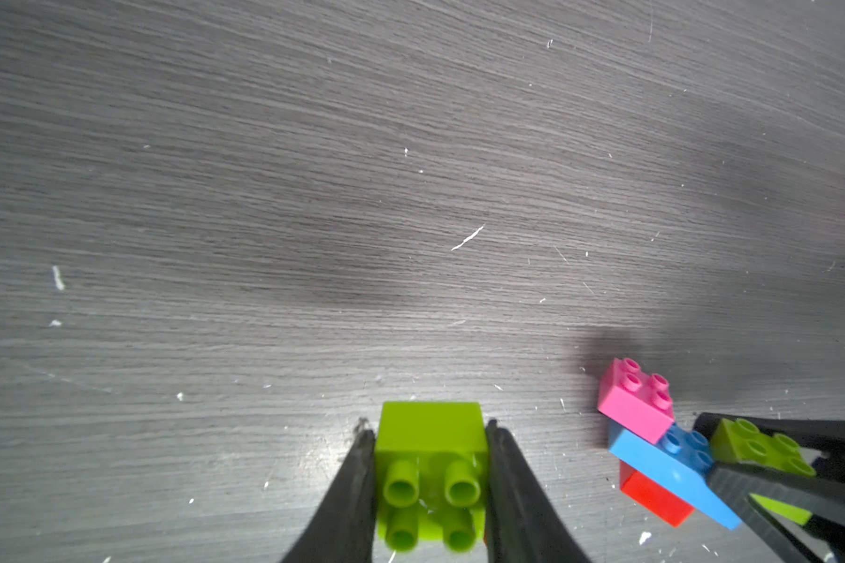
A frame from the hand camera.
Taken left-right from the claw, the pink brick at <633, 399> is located 11.5cm right.
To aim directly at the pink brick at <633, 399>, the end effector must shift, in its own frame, down.
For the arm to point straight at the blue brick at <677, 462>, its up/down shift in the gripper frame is 7.1cm down.
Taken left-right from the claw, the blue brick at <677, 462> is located 13.3cm right.
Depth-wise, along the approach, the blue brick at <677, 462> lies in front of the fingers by 4.4cm.
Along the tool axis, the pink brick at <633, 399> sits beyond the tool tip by 6.3cm.
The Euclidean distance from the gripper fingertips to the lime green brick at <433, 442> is 1.5cm.
